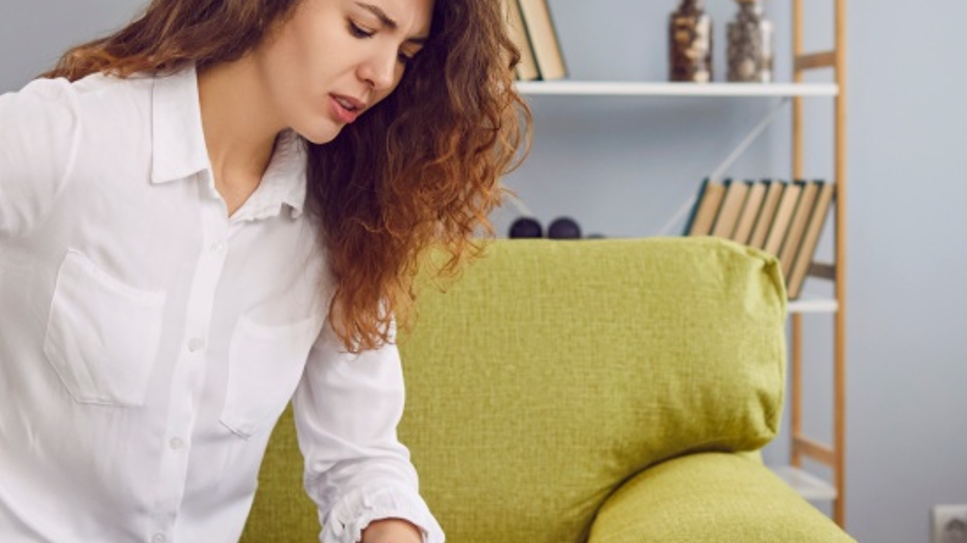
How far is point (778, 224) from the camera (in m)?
2.81
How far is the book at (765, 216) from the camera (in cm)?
281.6
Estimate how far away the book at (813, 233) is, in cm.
281.1
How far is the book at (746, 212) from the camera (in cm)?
282.8
